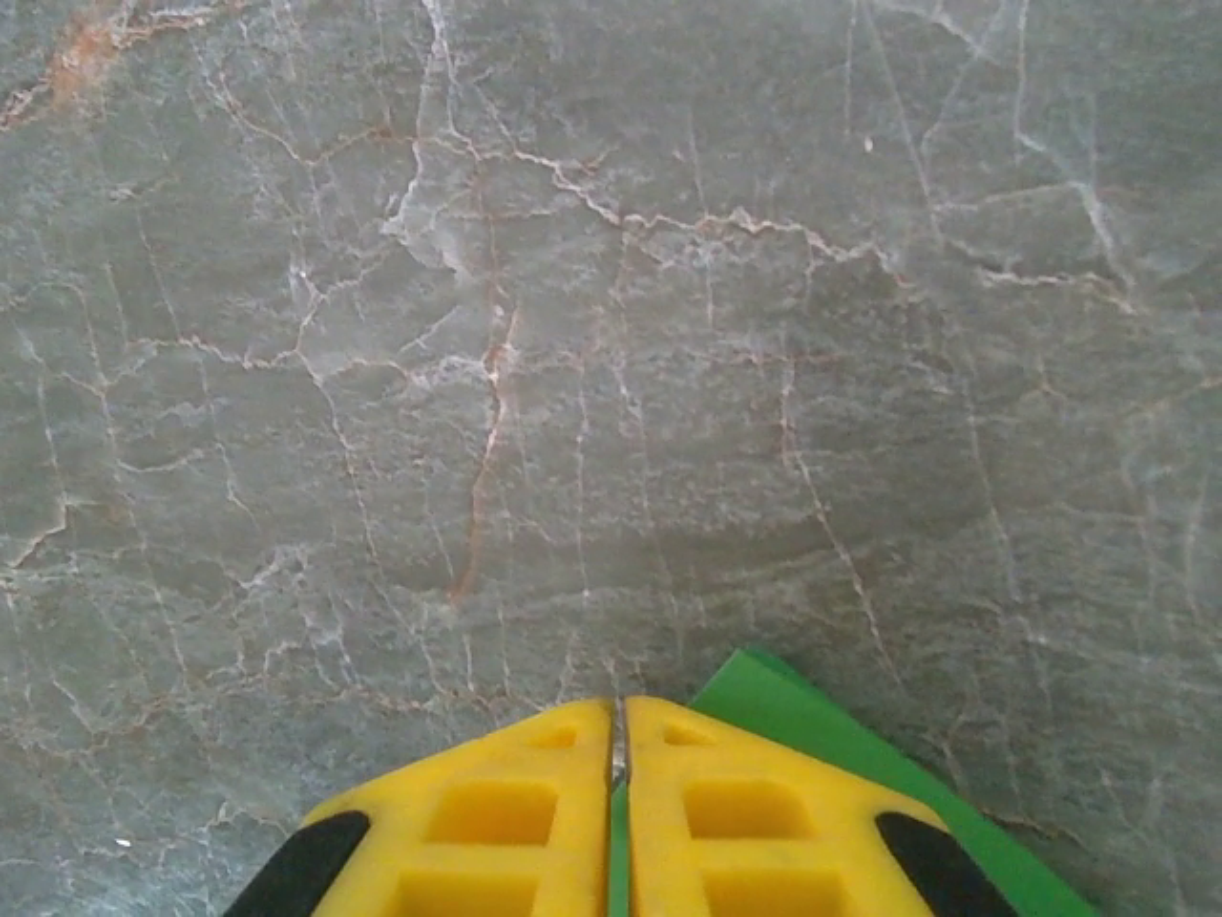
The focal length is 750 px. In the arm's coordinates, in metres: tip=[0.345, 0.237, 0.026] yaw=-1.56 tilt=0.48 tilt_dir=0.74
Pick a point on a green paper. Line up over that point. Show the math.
Green paper: pixel (757, 696)
Where the gripper would land: (640, 707)
Error right in the image ≈ 0.016 m
Error up in the image ≈ 0.005 m
Image right, in the arm's axes = (cos(yaw), sin(yaw)) = (cos(-1.56), sin(-1.56)) = (0.011, -1.000)
Image up, in the arm's axes = (-sin(yaw), cos(yaw)) = (1.000, 0.011)
Move = error right · image right + error up · image up = 0.016 · (0.011, -1.000) + 0.005 · (1.000, 0.011) = (0.005, -0.016) m
New position = tip + move = (0.345, 0.237) + (0.005, -0.016) = (0.350, 0.221) m
Length of the move = √(0.005² + (-0.016)²) = 0.017 m
Lined up already (within 0.02 m)? 0.017 < 0.02, so yes
